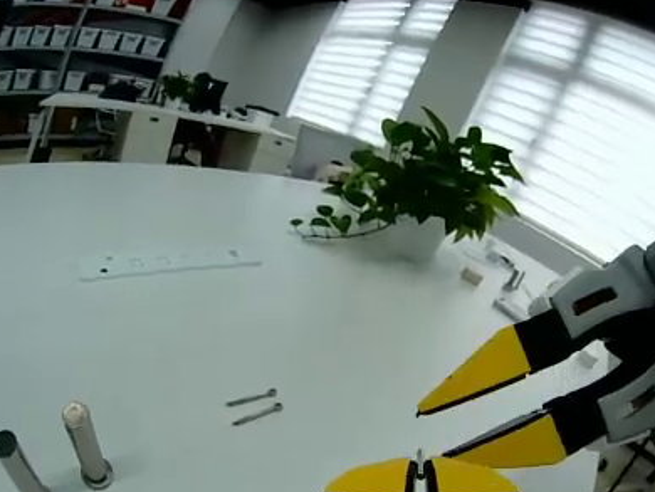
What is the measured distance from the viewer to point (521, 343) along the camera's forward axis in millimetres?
118

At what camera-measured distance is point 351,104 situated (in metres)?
3.444

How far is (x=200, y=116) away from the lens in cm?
297.7

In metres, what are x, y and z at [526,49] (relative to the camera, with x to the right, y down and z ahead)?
(1.393, -1.614, 2.140)

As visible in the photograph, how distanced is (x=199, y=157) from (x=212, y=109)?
0.558 metres

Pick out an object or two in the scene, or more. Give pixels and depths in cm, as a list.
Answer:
- potted plant (417, 188): 76.6 cm

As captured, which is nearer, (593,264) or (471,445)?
(471,445)

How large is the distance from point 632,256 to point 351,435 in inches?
10.62

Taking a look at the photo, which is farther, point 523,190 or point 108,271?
point 523,190

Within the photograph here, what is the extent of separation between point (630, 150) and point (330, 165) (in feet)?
6.227

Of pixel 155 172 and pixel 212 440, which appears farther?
pixel 155 172

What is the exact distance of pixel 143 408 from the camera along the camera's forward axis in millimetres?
246

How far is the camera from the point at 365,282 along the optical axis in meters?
0.629

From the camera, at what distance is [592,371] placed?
56.7cm

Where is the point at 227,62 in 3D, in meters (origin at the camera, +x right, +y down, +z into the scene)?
(-1.658, -2.797, 4.786)

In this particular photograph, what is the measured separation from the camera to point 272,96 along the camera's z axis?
444.1 centimetres

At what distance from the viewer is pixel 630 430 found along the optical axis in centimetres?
8.9

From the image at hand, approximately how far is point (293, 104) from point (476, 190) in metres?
3.856
